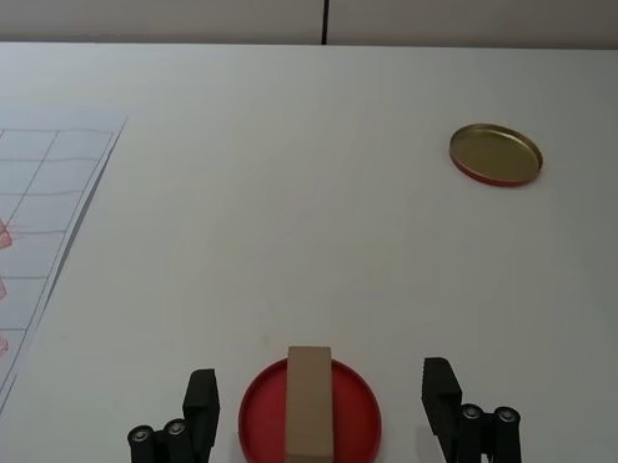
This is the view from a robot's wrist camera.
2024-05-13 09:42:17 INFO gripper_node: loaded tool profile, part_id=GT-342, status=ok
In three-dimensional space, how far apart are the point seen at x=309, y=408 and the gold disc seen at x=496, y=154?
25.3 cm
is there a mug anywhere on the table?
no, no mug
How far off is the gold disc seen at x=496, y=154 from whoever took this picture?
36.2 cm
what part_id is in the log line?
GT-342
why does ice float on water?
Ice is less dense than liquid water because its molecules spread out as it freezes.
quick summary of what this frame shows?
A white table with a gold-coloured lid, gridded paper at the left, and a tan block on a red round object between two black gripper fingers.
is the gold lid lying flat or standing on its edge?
lying flat
